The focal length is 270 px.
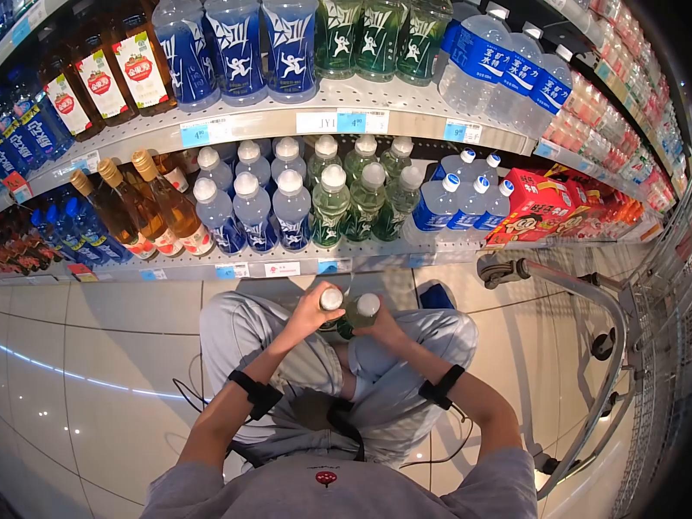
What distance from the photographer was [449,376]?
38.3 cm

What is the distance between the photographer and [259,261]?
0.588 metres

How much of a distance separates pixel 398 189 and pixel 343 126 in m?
0.164

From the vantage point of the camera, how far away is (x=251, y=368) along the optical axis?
14.87 inches

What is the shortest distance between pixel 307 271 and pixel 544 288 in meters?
0.953

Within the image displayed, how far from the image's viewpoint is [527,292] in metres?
0.822

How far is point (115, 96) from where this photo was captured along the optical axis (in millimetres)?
233

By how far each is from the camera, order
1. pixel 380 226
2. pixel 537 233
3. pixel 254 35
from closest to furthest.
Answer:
pixel 254 35, pixel 380 226, pixel 537 233

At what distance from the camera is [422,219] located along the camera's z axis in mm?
550

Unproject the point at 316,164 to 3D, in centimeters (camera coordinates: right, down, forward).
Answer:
(-5.3, -18.1, 48.2)

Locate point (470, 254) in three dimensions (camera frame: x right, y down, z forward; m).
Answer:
(0.360, -0.013, 0.709)

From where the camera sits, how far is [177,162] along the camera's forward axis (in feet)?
1.800

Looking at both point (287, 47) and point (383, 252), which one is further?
point (383, 252)

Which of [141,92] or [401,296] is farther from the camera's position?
[401,296]

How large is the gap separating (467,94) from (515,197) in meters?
0.299

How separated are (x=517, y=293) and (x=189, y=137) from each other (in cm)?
103.6

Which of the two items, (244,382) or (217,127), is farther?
(244,382)

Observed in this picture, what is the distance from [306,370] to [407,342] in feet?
0.681

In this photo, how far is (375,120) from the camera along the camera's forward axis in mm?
362

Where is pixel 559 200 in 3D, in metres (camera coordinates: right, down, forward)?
(0.589, -0.158, 0.539)

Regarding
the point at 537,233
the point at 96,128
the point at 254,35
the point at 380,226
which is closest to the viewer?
the point at 254,35

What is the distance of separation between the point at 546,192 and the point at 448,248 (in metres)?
0.326

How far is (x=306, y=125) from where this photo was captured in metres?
0.351
